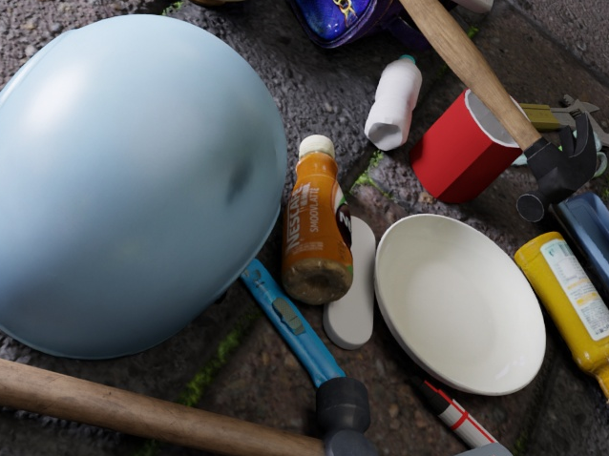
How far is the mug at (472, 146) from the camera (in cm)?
90.1
